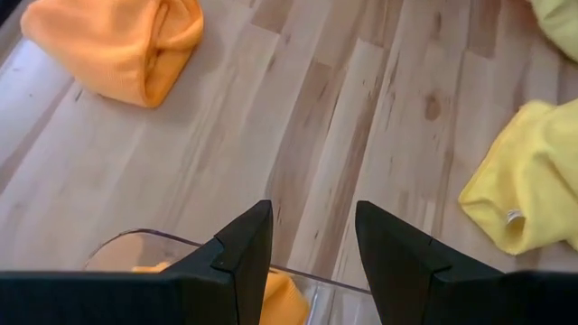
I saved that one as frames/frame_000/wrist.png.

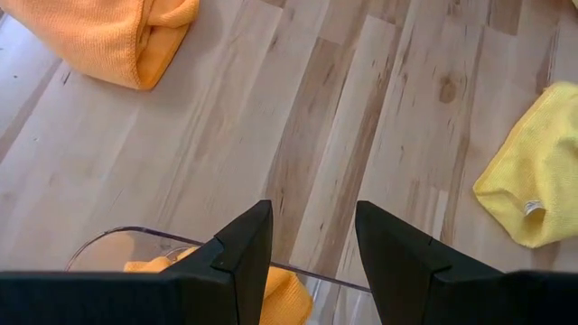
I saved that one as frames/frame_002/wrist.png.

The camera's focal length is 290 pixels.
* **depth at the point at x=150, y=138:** 272mm
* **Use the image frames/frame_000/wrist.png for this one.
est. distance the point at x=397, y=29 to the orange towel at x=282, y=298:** 341mm
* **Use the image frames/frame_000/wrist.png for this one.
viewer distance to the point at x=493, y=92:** 358mm
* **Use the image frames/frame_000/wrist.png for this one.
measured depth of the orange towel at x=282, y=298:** 239mm
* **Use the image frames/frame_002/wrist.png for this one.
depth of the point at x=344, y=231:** 272mm
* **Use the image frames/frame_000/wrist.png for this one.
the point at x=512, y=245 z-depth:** 296mm
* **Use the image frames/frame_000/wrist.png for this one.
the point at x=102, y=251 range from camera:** 260mm
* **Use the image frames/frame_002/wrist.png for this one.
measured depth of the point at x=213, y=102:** 286mm
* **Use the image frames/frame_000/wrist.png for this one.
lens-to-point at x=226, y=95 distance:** 315mm
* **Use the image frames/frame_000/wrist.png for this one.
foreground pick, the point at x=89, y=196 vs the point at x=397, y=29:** the point at x=89, y=196
